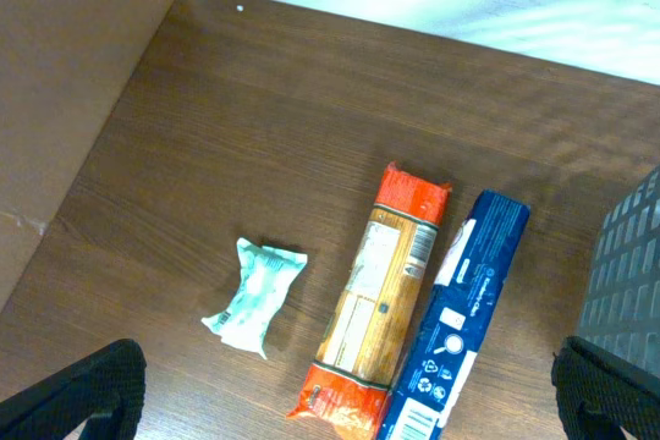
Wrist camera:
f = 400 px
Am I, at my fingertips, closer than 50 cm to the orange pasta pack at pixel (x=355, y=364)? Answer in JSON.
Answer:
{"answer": true}
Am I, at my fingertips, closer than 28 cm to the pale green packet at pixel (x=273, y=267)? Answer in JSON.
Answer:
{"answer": false}
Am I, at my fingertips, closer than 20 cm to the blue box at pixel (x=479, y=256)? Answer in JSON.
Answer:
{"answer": false}
